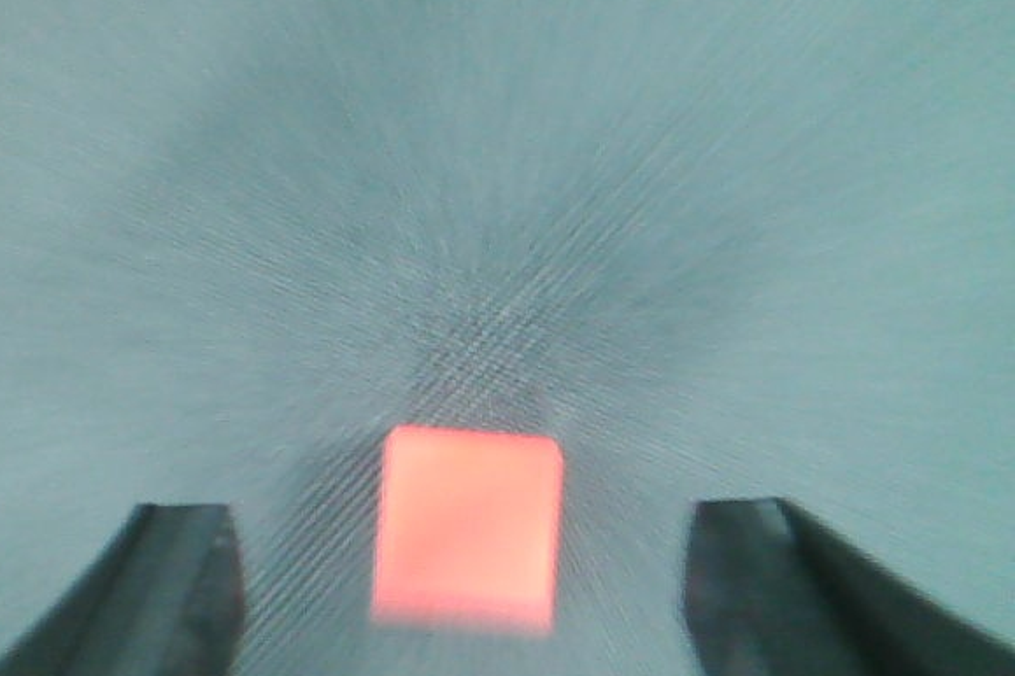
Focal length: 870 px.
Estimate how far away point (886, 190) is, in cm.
22.3
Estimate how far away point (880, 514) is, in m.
0.22
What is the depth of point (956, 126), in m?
0.22
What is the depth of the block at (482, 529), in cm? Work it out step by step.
True span ≈ 3.9 cm
Edges: (377, 521), (559, 536)
Apparent span = sqrt((559 - 377)^2 + (536 - 521)^2) = 183 px
Distance = focal length * true span / apparent span = 870 * 3.9 / 183 = 18.5 cm
